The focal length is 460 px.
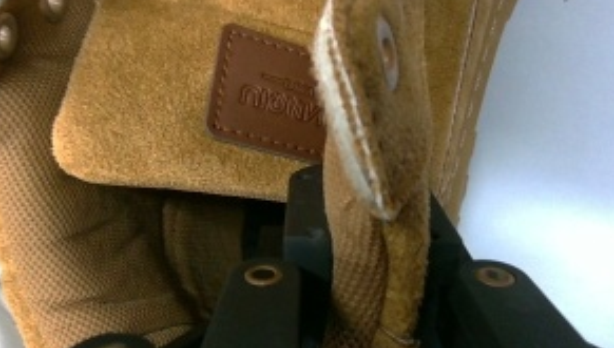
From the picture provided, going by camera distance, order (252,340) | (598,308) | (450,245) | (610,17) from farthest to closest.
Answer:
(598,308) > (610,17) > (450,245) > (252,340)

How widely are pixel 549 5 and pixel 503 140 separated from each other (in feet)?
0.184

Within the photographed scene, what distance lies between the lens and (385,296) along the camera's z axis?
0.076m

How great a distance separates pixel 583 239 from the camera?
0.624 ft

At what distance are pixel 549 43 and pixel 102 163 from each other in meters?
0.172

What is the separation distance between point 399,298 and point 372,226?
13mm

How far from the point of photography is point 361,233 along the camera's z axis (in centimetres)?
7.5

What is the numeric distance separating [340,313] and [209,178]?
0.045m

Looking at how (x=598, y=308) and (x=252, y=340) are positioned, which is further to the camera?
(x=598, y=308)

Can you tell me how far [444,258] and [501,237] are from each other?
0.140 m

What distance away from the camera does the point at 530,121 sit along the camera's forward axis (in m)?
0.190

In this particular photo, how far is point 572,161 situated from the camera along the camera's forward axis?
18.6cm

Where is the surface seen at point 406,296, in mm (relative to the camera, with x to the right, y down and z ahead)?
(16, 20, 75)

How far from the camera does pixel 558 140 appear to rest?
0.614 feet

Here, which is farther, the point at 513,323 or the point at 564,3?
the point at 564,3

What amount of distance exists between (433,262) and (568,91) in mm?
141

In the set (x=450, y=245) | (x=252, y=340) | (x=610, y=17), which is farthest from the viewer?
(x=610, y=17)

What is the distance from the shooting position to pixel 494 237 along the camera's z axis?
0.670ft

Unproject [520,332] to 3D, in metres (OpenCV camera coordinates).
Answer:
(0.028, 0.021, 0.059)

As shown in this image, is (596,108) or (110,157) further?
(596,108)

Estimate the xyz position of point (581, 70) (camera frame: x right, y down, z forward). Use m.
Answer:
(0.109, -0.041, 0.179)

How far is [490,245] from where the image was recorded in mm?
205

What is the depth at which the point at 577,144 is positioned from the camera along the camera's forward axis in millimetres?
185
